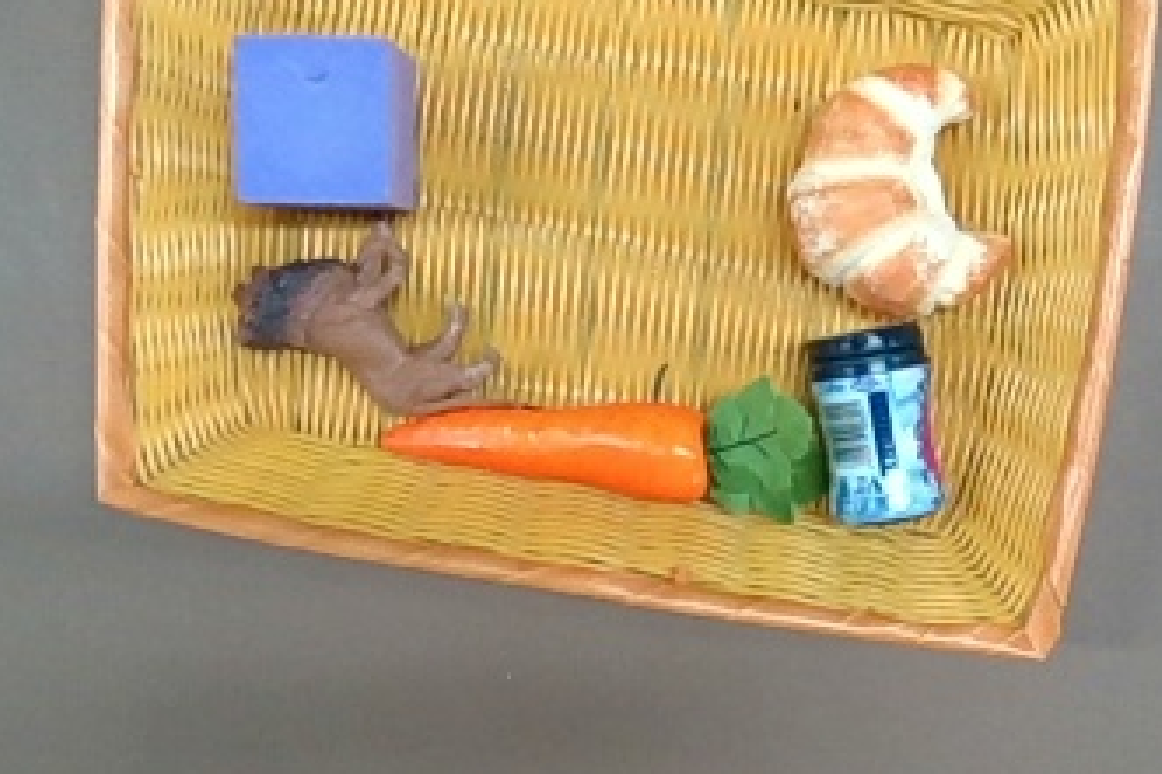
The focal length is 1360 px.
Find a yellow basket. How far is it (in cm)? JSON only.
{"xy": [631, 5], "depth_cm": 56.5}
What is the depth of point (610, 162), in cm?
57.8
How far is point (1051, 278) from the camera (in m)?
0.555
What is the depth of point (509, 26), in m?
0.568
